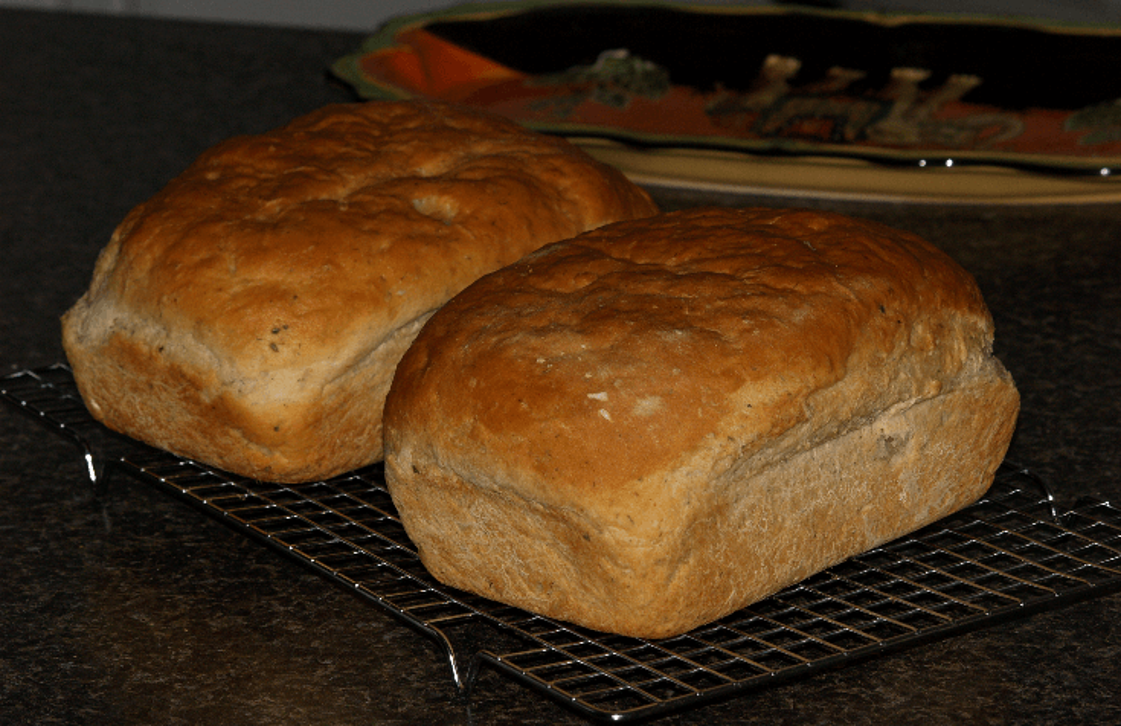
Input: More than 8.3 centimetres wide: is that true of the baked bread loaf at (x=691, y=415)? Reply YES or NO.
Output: YES
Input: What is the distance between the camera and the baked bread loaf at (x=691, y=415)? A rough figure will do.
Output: 64 centimetres
